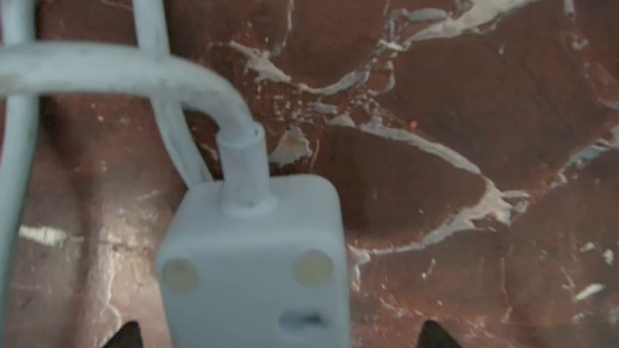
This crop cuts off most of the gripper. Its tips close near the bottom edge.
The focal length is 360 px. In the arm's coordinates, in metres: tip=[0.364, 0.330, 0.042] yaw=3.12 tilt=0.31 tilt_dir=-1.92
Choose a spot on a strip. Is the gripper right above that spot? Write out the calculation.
Strip: at (263, 308)
Where the gripper would land: (280, 339)
Offset right in the picture ≈ -0.005 m
Offset up in the picture ≈ 0.016 m
Picture right, in the arm's axes = (cos(yaw), sin(yaw)) = (cos(3.12), sin(3.12)) = (-1.000, 0.022)
Picture up, in the arm's axes = (-sin(yaw), cos(yaw)) = (-0.022, -1.000)
Move = offset right * picture right + offset up * picture up = -0.005 * (-1.000, 0.022) + 0.016 * (-0.022, -1.000) = (0.005, -0.016) m
New position = tip + move = (0.364, 0.330) + (0.005, -0.016) = (0.369, 0.314) m
Distance to move = sqrt(0.005^2 + (-0.016)^2) = 0.017 m
Lined up (within 0.02 m)? 0.017 < 0.02, so yes
